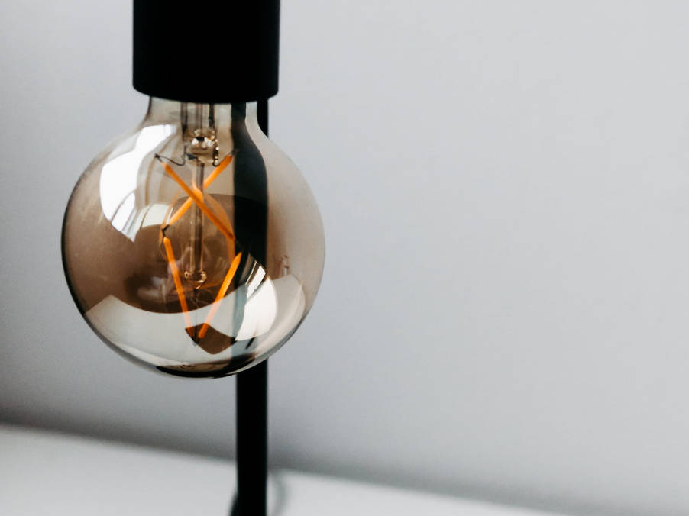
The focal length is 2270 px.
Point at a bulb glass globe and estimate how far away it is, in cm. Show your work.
Position in the image: (192, 243)
Edges: (186, 102), (201, 375)
Size in pixels = sqrt((201 - 186)**2 + (375 - 102)**2) = 273 px
Actual size ~ 9.1 cm
Depth = focal length * actual size / size in pixels = 2270 * 9.1 / 273 = 75.7 cm
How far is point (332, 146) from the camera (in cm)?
108.3
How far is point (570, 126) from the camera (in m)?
1.042
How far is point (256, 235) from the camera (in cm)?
75.6
